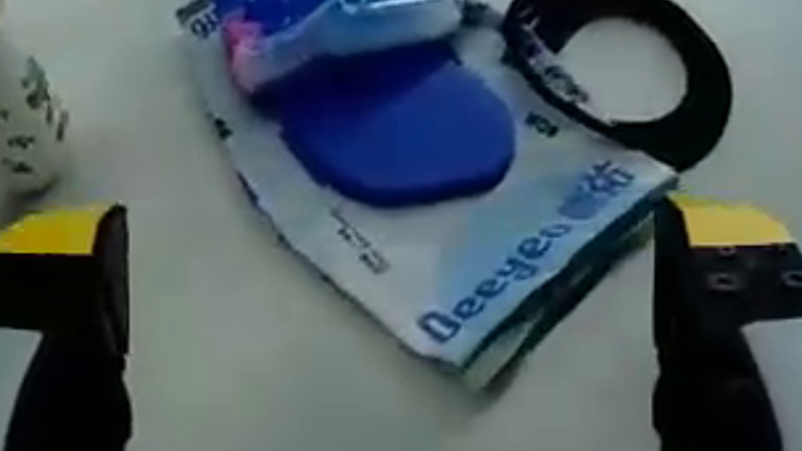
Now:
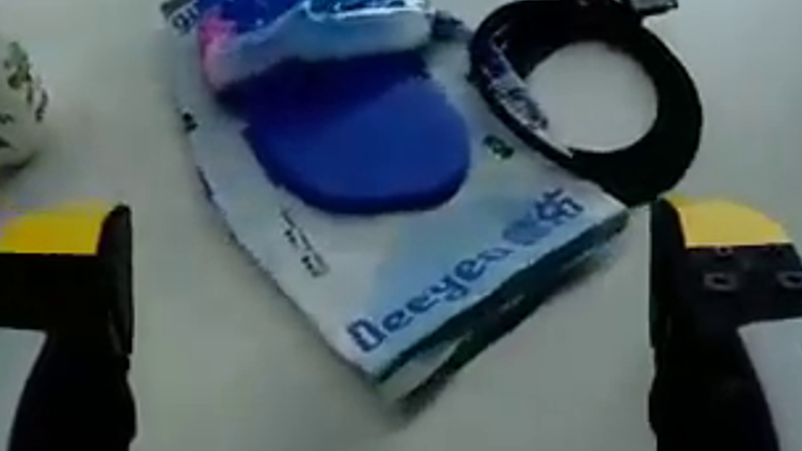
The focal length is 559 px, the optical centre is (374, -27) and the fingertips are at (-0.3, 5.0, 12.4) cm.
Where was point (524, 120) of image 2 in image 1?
[566, 97]
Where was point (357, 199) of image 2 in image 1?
[406, 189]
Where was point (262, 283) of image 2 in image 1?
[320, 285]
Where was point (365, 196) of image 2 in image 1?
[414, 185]
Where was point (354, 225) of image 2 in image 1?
[407, 217]
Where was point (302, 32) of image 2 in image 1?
[331, 27]
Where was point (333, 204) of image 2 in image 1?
[381, 197]
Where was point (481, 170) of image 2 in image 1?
[528, 149]
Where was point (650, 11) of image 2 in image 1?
out of view
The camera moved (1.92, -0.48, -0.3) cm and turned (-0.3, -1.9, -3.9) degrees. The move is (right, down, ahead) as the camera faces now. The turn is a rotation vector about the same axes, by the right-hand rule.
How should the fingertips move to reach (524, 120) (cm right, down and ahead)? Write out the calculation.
In image 1: (566, 97)
Lens distortion: small
With the camera's turn undone = (566, 97) rotated by (0.3, 1.9, 3.9) degrees = (578, 109)
Disparity in x = 578 - 524 = 54 px
Pixels from centre = 578 - 374 = 204 px
Depth = (focal length × move right - pixels from centre × move ahead) / disparity = (559 × 1.92 - 204 × (-0.3)) / 54 = (1073.28 - (-61.2)) / 54 = 1134.48 / 54 = 21.0 cm
Right of the camera ≈ 5.9 cm
Down from the camera ≈ 5.8 cm
From the fingertips = (right, down, depth) - fingertips = (5.9, 5.8, 21.0) - (-0.3, 5.0, 12.4) = (6.2, 0.8, 8.6) cm
Would closing now pinch that exact spot? no
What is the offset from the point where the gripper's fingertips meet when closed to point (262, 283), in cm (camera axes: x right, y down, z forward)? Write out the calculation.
In image 1: (320, 285)
Lens distortion: too large to triangulate
Depth ≈ 17.6 cm
Right of the camera ≈ -4.0 cm
Down from the camera ≈ 11.2 cm
From the fingertips = (right, down, depth) - fingertips = (-4.0, 11.2, 17.6) - (-0.3, 5.0, 12.4) = (-3.7, 6.2, 5.2) cm
Would closing now pinch that exact spot? no
